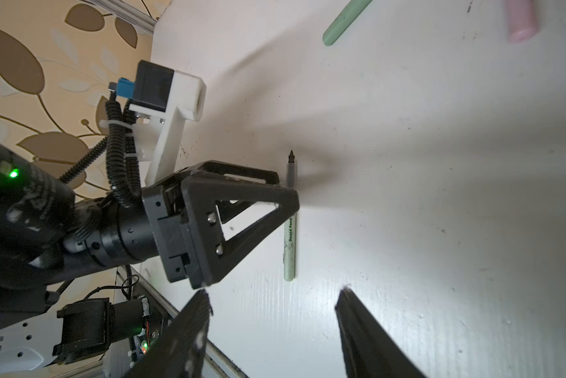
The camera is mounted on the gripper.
- From the camera's view, is the claim 'the pink pen at [527, 17] is not left of the pale green pen at [329, 37]' mistaken?
- no
- Scanning the image from left to right, would you reach the pale green pen at [329, 37] before or after the gripper?
- after
- If a radar at the camera scanned the scene, which of the pink pen at [527, 17] or the pale green pen at [329, 37] would give the shorter echo delay?
- the pink pen
- If a plan requires the pink pen at [527, 17] to be right of the gripper in the camera view, is that requirement met?
- yes
- Sorting objects by depth in ascending order, with depth measured from the camera, which comes last, the pink pen at [527, 17] or the pale green pen at [329, 37]?
- the pale green pen
